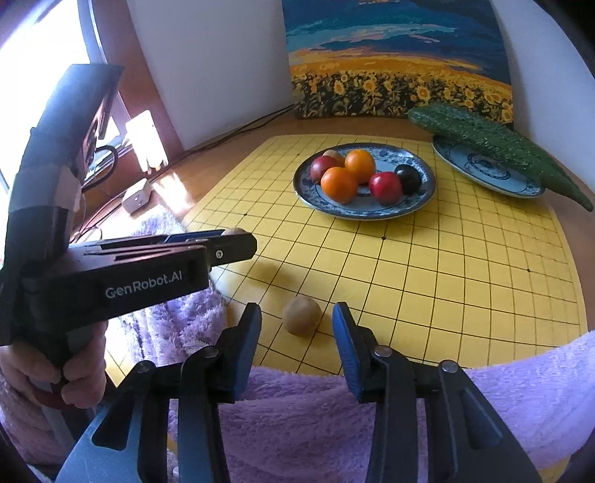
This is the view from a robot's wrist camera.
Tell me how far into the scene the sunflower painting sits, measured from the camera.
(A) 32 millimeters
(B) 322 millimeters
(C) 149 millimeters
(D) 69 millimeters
(B)
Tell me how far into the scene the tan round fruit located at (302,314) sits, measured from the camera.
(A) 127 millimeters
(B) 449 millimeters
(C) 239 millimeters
(A)
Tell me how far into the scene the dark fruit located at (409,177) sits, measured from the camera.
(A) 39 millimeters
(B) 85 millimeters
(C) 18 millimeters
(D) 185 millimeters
(D)
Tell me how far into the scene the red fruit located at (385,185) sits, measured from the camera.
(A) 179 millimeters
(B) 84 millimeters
(A)
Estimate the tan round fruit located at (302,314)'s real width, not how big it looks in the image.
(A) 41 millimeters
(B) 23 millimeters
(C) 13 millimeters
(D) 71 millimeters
(B)
